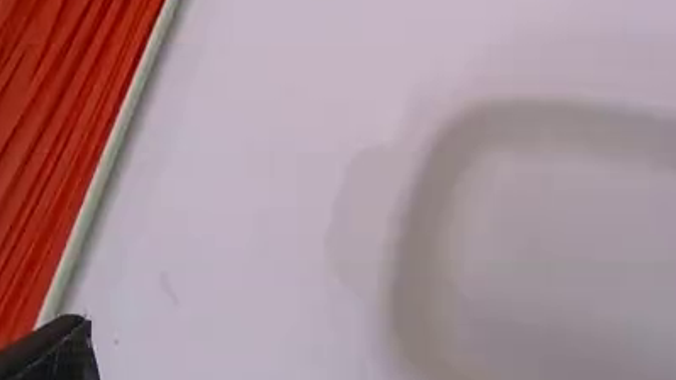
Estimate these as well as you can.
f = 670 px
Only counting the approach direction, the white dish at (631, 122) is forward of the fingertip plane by 188 mm.
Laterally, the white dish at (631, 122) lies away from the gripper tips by 94 mm right.
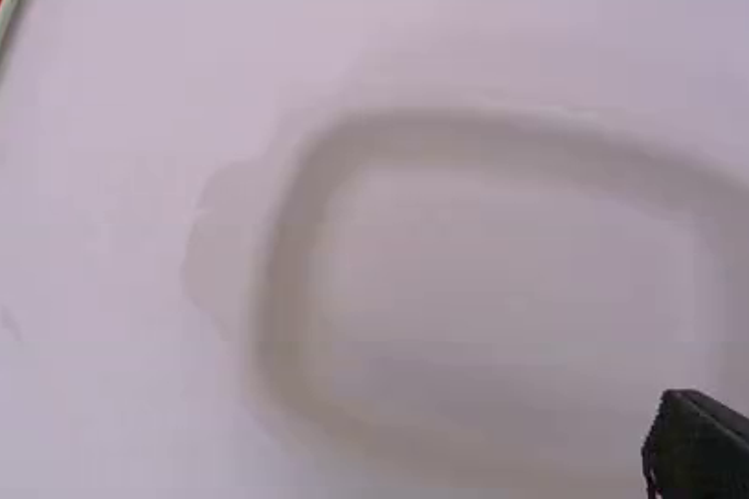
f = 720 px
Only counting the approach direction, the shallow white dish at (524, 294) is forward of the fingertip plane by 164 mm.
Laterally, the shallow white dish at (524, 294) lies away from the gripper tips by 85 mm right.
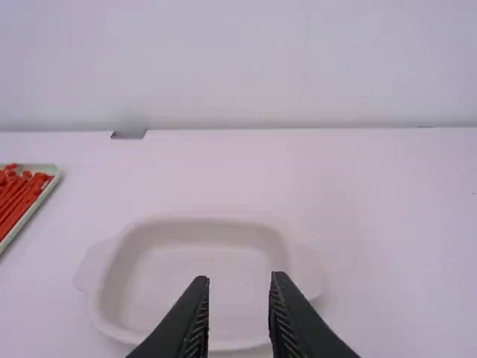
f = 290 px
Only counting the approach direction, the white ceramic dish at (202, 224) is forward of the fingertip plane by 215 mm.
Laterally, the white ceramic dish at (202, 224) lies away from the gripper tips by 45 mm left.
